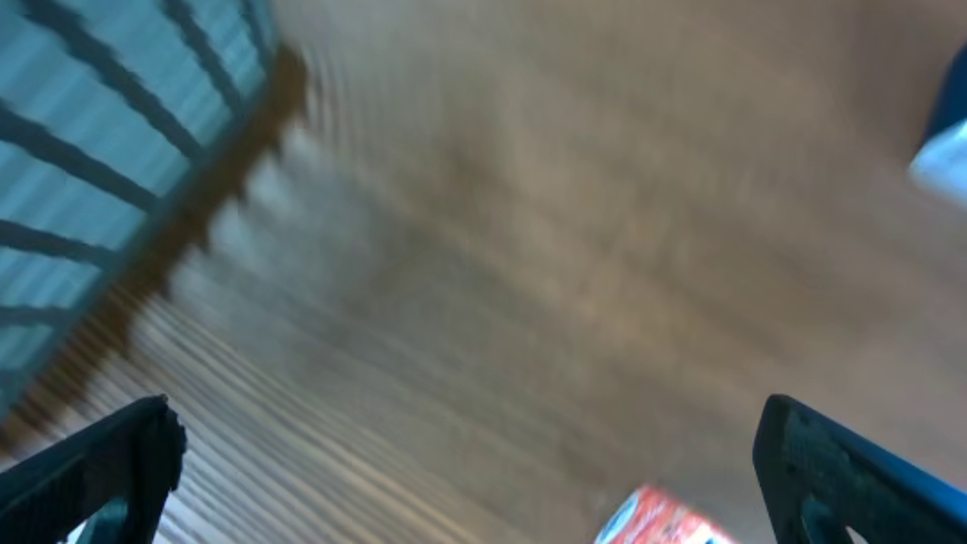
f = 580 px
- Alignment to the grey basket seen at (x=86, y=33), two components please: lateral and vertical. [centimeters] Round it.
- Correction is 13cm left and 4cm up.
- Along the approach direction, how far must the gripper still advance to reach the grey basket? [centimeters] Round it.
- About 13cm, forward only.
